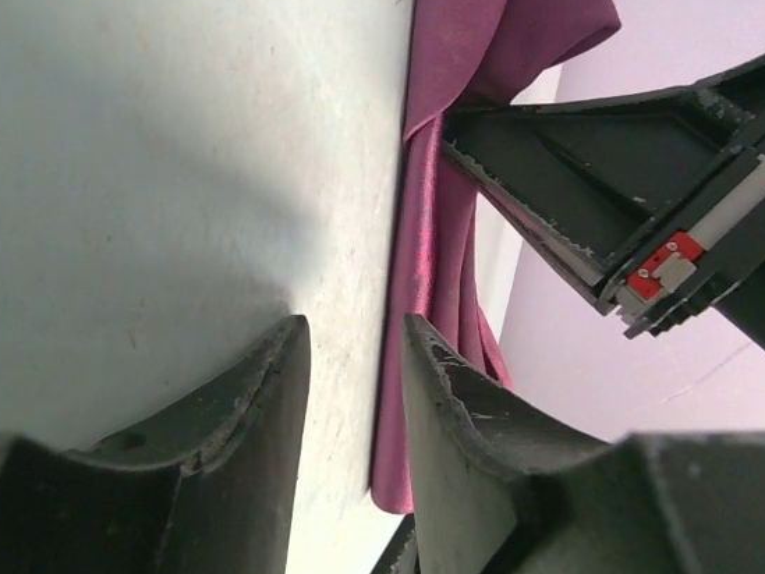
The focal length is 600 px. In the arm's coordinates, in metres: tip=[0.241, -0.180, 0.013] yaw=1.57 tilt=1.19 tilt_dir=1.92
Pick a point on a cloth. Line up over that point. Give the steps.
Cloth: pixel (513, 11)
Where the gripper would land: (296, 313)
Gap right in the image ~ 0.102 m
Gap up in the image ~ 0.059 m
Image right, in the arm's axes = (cos(yaw), sin(yaw)) = (cos(1.57), sin(1.57)) = (0.001, 1.000)
Image up, in the arm's axes = (-sin(yaw), cos(yaw)) = (-1.000, 0.001)
Move = gap right * image right + gap up * image up = 0.102 * (0.001, 1.000) + 0.059 * (-1.000, 0.001) = (-0.059, 0.102) m
Target = tip + move = (0.241, -0.180) + (-0.059, 0.102) = (0.182, -0.078) m
Distance to move = sqrt((-0.059)**2 + 0.102**2) = 0.118 m
Already lined up (within 0.02 m)? 0.118 >= 0.02, so no
